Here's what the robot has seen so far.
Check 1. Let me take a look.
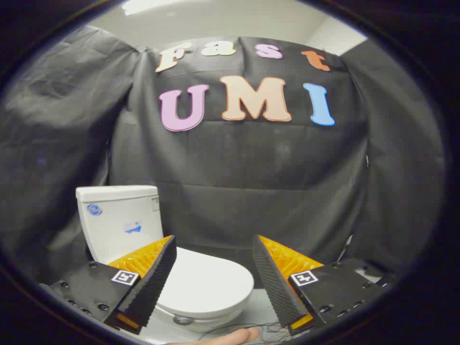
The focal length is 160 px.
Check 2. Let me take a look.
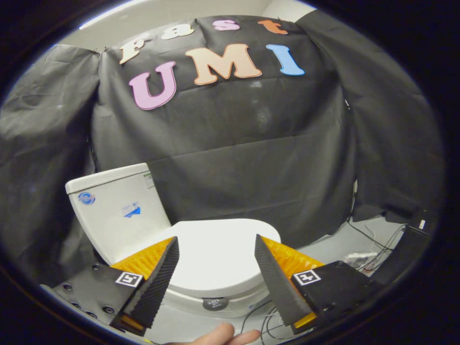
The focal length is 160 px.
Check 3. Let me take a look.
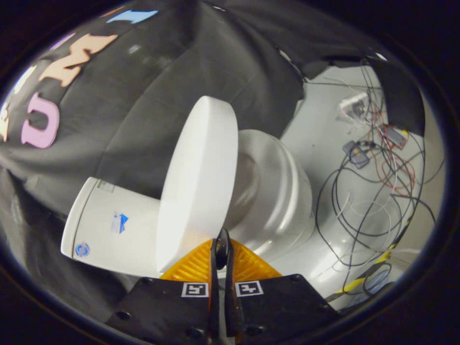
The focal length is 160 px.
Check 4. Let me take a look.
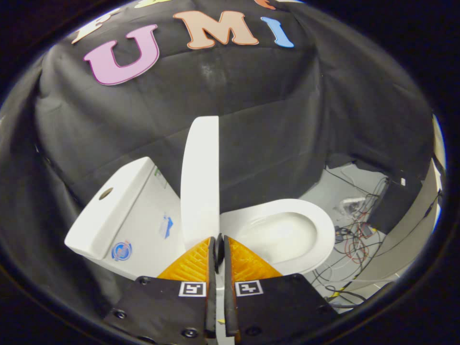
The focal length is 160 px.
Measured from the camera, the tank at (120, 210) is twenty-three centimetres away.
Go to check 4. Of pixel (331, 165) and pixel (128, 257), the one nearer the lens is pixel (128, 257).
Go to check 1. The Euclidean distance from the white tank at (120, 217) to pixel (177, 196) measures thirty-nine centimetres.
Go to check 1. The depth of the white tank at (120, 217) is forty-one centimetres.
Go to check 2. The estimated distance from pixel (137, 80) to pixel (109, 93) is twenty-two centimetres.
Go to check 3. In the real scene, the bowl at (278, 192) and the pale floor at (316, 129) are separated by sixty-four centimetres, point to point.
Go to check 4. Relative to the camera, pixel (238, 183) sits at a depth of eighty-three centimetres.
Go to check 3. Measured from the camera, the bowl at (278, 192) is twenty-two centimetres away.
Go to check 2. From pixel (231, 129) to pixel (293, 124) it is thirty-four centimetres.
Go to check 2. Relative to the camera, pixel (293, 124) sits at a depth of seventy-five centimetres.
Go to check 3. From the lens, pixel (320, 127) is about sixty-six centimetres away.
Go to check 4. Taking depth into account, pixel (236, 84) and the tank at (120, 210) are sixty-eight centimetres apart.
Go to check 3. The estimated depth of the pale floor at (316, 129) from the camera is sixty-seven centimetres.
